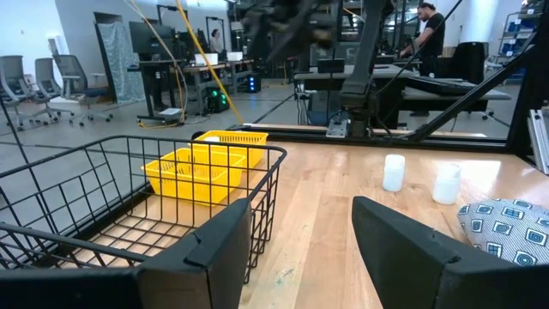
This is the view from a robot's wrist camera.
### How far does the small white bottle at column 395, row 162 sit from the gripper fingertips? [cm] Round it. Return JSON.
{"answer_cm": 44}

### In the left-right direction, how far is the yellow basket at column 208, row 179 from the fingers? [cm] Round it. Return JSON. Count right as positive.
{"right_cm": -13}

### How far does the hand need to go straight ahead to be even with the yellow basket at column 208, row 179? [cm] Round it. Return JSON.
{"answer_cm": 33}

